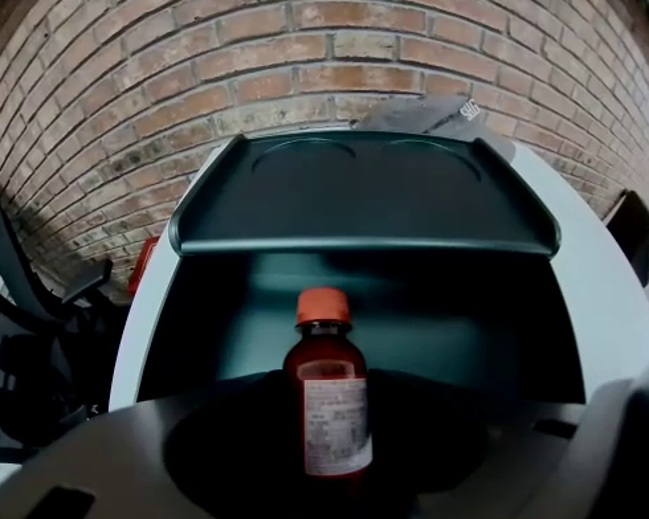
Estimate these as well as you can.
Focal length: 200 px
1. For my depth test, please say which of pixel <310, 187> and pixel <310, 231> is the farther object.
Pixel <310, 187>.
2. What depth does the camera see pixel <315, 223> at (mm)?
~106 mm.
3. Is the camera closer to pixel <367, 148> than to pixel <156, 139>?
Yes.
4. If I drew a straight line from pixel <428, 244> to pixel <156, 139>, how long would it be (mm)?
~562 mm.
